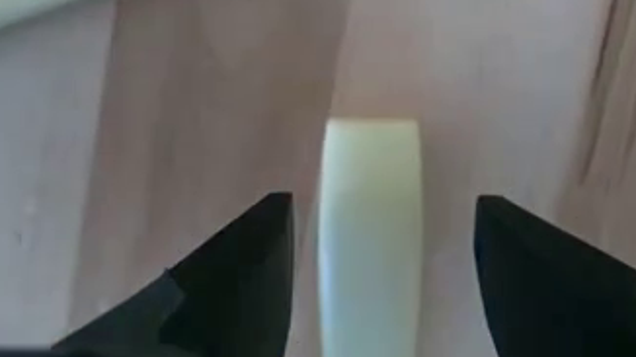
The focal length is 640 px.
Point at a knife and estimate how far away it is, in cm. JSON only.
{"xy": [371, 276], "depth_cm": 12.6}
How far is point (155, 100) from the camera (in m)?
0.126
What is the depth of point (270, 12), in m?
0.124
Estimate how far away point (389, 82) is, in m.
0.128
